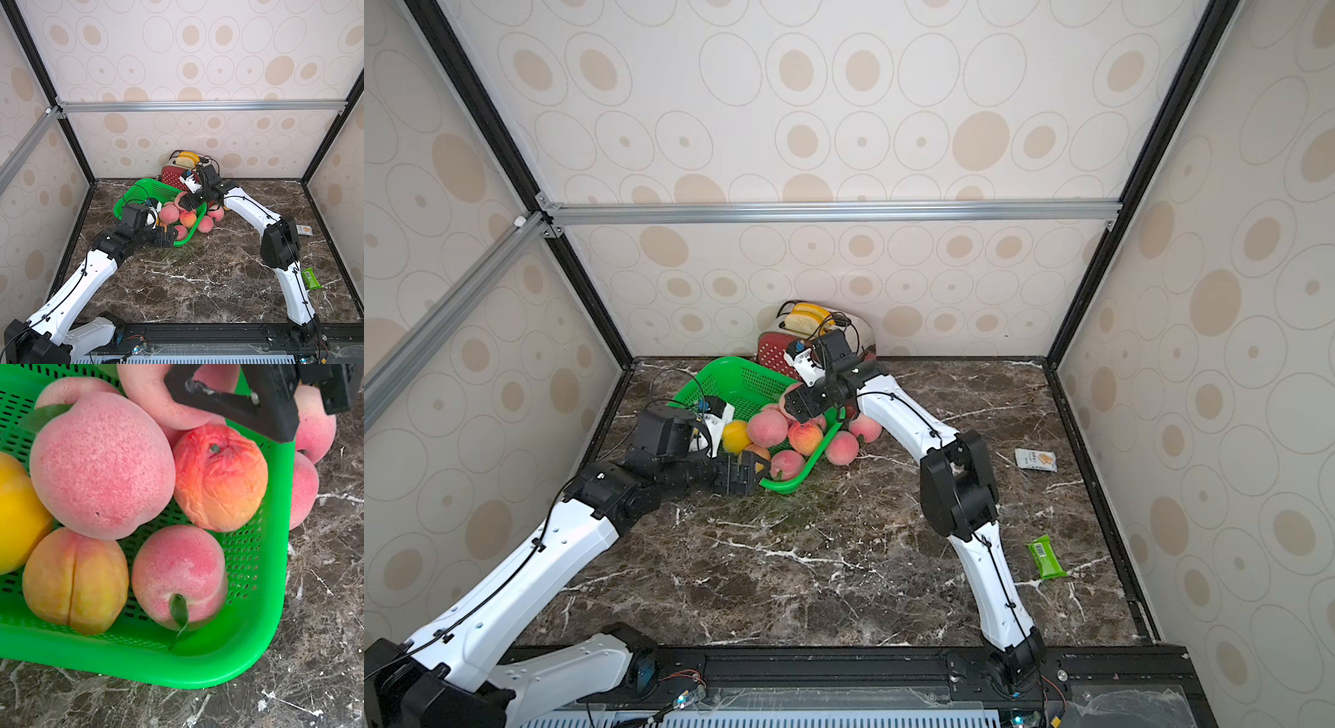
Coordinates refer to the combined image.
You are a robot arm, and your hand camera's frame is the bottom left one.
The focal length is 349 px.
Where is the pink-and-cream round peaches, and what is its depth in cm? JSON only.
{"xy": [101, 469], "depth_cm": 18.8}
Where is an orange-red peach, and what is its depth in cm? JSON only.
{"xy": [220, 480], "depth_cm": 23.9}
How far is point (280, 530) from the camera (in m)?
0.254
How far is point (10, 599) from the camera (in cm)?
27.1
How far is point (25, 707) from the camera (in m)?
0.260
